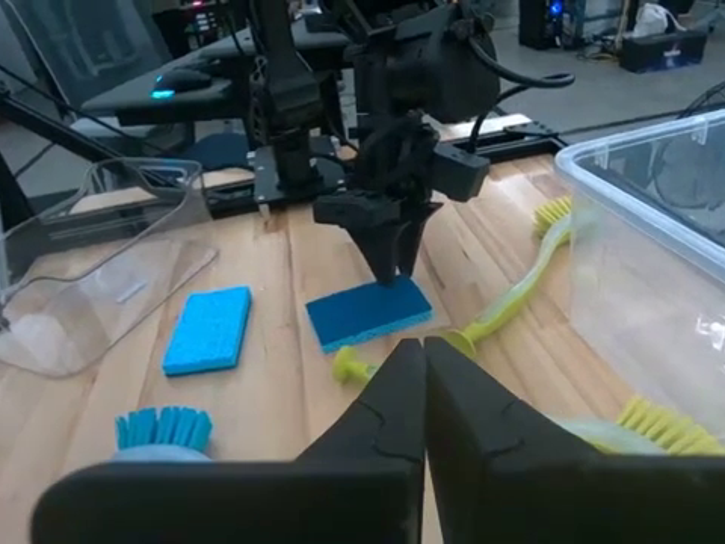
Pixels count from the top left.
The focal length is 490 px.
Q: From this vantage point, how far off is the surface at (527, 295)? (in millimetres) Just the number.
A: 434
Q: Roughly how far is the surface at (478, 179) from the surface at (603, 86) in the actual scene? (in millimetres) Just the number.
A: 3804
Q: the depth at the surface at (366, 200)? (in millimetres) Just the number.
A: 374
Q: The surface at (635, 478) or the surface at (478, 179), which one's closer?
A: surface at (635, 478)
